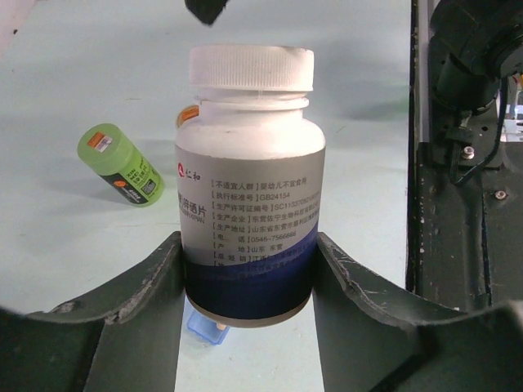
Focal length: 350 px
> How much is the width of the white pill bottle?
46 millimeters.
> How wide is the lime-green tube from the gripper's point of view?
47 millimeters.
> Estimate how far from the lens the white pill bottle is.
97 millimeters.
> So how far away from us is the lime-green tube in this picture?
352 millimeters.
> If you measured the longest edge of the lime-green tube and of the white pill bottle, which would be greater?
The lime-green tube.
